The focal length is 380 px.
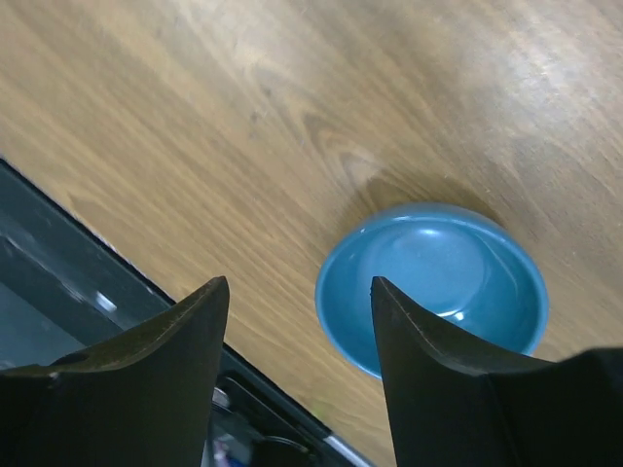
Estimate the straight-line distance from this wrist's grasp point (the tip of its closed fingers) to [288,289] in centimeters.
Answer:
12.5

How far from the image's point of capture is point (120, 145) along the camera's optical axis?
0.249 m

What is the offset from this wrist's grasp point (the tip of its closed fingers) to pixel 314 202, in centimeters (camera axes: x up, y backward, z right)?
(4.0, -8.4, 0.6)

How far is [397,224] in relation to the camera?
0.221 metres

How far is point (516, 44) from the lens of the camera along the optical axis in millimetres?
169

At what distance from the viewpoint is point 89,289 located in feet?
1.079

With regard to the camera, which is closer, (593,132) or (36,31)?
(593,132)

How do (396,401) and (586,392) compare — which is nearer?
(586,392)

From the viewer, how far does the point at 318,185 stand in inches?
8.93

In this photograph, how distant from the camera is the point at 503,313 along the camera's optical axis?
8.46 inches

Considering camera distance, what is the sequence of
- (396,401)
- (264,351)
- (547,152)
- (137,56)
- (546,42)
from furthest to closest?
(264,351) → (137,56) → (547,152) → (546,42) → (396,401)

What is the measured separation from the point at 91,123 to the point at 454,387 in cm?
26.7

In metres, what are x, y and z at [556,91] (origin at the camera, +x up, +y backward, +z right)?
(0.066, -0.174, 0.112)

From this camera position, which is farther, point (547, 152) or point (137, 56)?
point (137, 56)

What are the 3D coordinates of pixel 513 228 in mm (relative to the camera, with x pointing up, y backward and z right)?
(4, -210, 110)

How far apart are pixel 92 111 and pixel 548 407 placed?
278 millimetres

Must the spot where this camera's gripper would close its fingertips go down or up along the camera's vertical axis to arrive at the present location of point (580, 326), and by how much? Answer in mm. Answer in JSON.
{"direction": "down", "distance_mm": 36}

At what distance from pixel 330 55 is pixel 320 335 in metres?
0.190

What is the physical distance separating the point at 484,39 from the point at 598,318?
0.174 meters

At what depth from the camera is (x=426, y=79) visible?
0.185 meters

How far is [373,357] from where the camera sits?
233 millimetres

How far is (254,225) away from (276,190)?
31 mm

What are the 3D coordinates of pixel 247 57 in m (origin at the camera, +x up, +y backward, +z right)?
(0.094, -0.201, -0.035)

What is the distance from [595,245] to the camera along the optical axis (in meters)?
0.204

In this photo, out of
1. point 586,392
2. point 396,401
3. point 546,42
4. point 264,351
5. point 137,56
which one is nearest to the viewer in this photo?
point 586,392

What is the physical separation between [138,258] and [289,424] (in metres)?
0.197

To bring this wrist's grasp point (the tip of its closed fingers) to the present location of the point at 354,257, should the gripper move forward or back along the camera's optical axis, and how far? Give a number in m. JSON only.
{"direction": "forward", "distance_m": 0.077}
